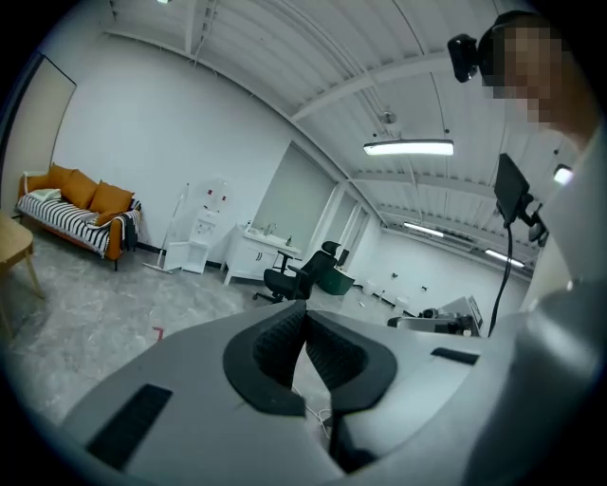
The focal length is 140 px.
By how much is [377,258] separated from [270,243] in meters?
4.703

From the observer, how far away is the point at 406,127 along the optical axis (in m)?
1.342

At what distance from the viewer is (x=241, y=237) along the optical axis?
5.995 ft

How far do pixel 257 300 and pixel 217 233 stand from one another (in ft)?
3.862

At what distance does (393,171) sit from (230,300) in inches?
141.68

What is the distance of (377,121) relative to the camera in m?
1.541

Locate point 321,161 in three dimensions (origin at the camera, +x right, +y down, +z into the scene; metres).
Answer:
(0.349, -1.667, 2.805)

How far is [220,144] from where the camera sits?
1.653 meters

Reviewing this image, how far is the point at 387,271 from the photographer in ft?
16.326

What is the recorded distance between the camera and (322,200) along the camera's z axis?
3.378 meters

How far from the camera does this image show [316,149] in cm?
261.5

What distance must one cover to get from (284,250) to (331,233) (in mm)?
1952

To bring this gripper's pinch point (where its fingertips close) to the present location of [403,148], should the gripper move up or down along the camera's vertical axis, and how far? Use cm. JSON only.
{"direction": "up", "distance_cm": 124.1}

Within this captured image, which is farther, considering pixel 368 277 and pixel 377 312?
pixel 368 277

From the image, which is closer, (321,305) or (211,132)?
(211,132)

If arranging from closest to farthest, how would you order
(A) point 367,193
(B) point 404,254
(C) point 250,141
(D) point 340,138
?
1. (C) point 250,141
2. (D) point 340,138
3. (A) point 367,193
4. (B) point 404,254

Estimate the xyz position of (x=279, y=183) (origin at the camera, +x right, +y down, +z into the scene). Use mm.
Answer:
(-464, -1047, 2515)

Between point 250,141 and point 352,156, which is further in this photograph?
point 352,156

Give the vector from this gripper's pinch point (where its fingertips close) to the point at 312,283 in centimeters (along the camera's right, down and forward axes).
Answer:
(8.9, 47.2, 159.9)

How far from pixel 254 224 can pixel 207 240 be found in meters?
0.897

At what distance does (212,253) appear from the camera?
6.765ft

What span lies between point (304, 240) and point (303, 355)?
2459 mm

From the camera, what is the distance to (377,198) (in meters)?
4.087

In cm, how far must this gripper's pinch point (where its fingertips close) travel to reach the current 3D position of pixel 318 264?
178.0

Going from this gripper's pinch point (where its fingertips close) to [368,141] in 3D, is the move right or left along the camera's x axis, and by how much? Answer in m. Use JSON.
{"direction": "right", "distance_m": 1.086}

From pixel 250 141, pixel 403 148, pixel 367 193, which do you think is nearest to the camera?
pixel 403 148

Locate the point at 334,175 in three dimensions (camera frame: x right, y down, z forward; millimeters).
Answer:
(700, -1539, 3167)
